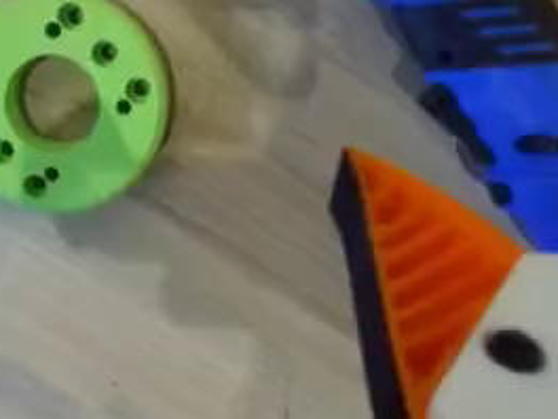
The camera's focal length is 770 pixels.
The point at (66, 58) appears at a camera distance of 0.288 m.
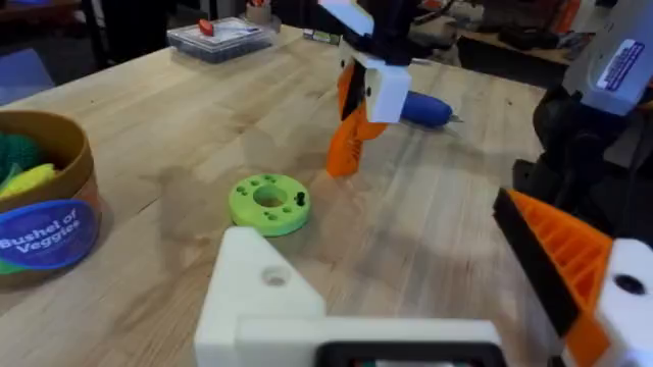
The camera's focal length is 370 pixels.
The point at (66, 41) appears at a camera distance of 2.867 m.
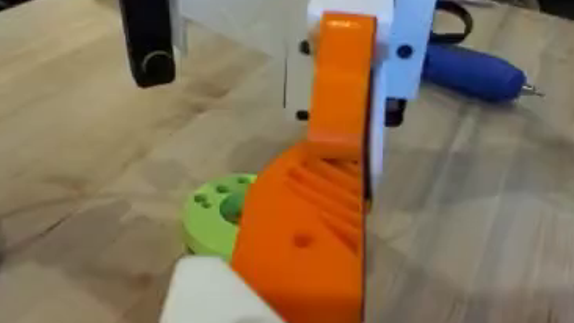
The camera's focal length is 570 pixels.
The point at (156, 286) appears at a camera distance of 0.370 m.
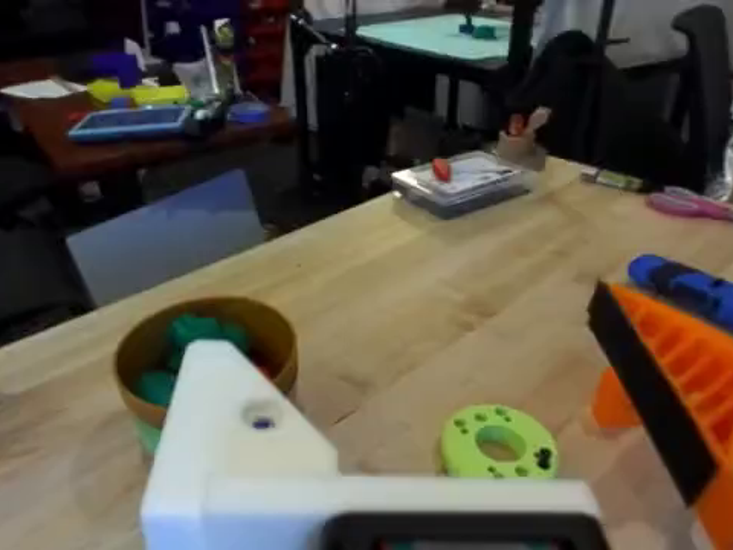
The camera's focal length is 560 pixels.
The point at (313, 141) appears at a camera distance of 3.064 m.
